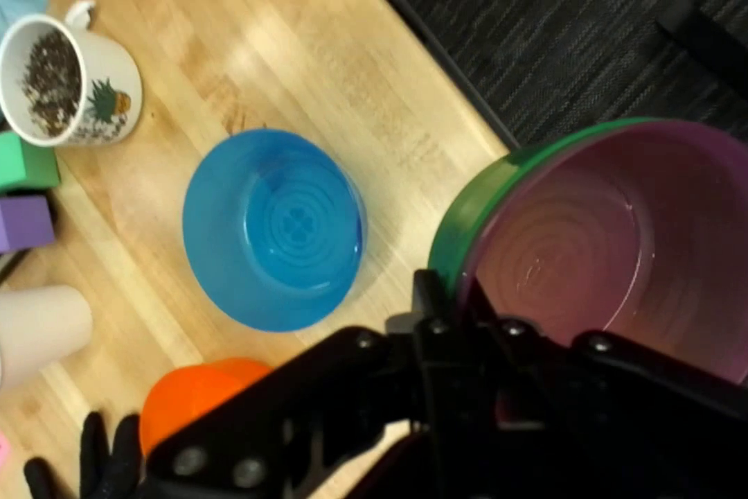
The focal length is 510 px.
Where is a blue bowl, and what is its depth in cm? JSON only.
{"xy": [272, 229], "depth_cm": 34.8}
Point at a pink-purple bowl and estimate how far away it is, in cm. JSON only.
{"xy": [605, 236], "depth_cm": 20.2}
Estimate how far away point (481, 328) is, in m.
0.13
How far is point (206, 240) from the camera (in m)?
0.33
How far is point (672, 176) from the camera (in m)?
0.18
